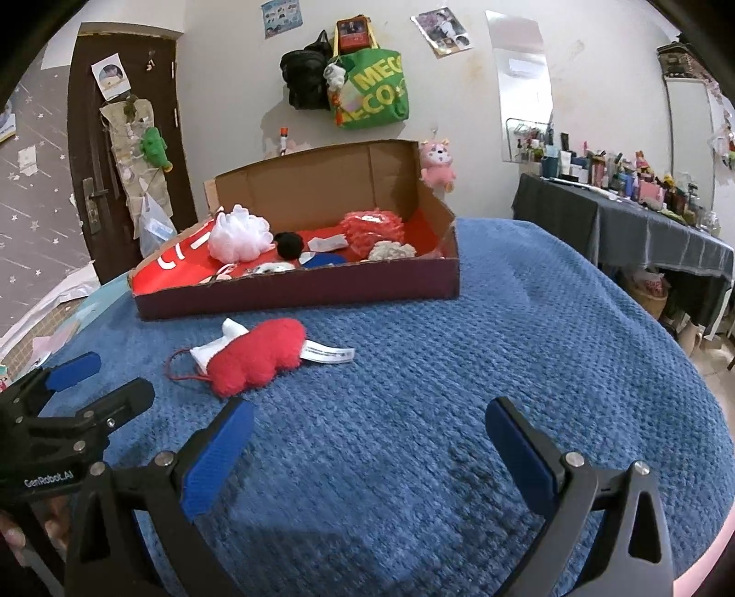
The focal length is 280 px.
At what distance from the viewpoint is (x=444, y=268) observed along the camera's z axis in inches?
8.34

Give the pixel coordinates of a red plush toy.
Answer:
(257, 356)

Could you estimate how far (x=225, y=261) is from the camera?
353 mm

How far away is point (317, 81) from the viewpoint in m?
0.846

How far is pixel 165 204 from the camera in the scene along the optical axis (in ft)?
3.659

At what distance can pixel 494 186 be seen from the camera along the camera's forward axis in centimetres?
116.5

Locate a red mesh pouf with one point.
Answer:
(372, 225)

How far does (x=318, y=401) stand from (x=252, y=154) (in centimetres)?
150.3

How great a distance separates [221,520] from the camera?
0.093 metres

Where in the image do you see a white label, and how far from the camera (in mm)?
(329, 354), 187 mm

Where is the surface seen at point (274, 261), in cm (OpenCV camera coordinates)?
(-12.1, -7.4, 34.5)

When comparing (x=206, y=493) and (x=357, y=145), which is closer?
(x=206, y=493)

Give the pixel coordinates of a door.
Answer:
(98, 137)

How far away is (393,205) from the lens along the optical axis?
16.85 inches

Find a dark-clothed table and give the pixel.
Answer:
(643, 221)

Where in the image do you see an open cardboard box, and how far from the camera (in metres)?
(299, 290), 0.229 metres

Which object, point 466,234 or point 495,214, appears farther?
point 495,214

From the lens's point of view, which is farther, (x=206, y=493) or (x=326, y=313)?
(x=326, y=313)

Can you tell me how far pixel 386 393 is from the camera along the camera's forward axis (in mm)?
157

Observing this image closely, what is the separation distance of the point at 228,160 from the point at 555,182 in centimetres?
159.1

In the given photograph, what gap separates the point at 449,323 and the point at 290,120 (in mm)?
1394

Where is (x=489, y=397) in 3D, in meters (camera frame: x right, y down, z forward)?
(0.068, 0.044, 0.143)

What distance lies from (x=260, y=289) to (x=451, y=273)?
159 mm
